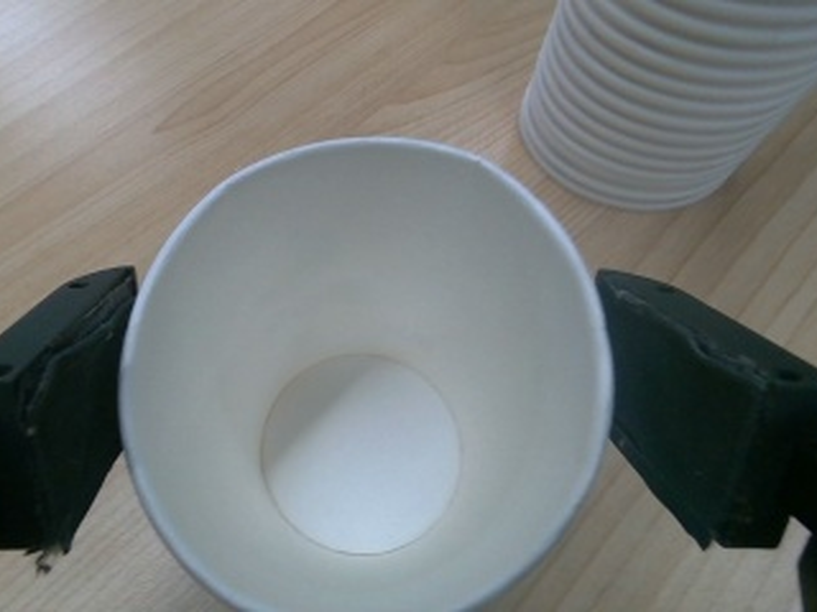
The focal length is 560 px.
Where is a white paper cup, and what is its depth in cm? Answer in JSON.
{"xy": [363, 414], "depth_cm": 14.4}
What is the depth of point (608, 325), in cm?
9.1
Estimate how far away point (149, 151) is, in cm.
20.3
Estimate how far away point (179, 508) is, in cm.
7.9
